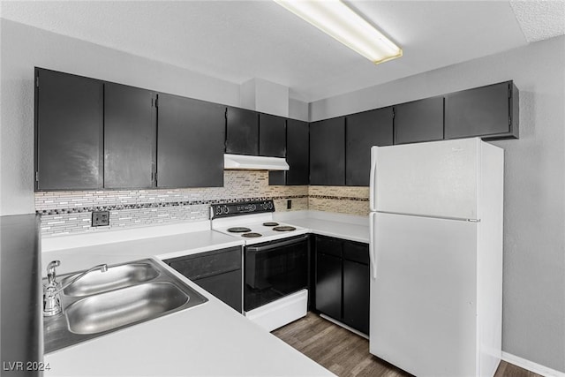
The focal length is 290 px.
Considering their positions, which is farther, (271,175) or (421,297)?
(271,175)

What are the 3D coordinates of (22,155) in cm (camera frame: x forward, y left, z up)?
(208, 187, 23)

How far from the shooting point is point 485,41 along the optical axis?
2295 mm

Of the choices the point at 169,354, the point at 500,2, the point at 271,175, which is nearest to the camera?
the point at 169,354

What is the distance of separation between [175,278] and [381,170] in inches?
66.9

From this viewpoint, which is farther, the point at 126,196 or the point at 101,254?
the point at 126,196

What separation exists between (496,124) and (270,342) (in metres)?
2.36

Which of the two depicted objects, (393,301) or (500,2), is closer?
(500,2)

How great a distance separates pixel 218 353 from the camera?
96 centimetres

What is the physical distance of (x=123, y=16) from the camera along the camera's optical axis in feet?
6.43

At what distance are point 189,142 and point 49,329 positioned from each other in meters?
1.73

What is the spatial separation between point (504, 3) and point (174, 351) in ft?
8.49

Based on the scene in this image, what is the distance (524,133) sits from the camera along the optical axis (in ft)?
7.77

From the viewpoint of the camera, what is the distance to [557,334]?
87.3 inches

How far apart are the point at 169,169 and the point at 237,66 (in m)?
1.21

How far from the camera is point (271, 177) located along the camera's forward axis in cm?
344

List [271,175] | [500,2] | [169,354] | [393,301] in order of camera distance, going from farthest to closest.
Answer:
[271,175] > [393,301] > [500,2] > [169,354]

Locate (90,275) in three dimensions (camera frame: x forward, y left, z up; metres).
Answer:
(1.75, 1.16, -0.52)

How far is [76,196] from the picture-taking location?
226 centimetres

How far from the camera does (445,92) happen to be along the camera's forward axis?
2812 mm

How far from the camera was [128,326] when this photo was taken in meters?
1.12

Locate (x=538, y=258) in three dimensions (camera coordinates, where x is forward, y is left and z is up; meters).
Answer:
(2.31, -2.04, -0.56)

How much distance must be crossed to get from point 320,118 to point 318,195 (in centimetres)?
106
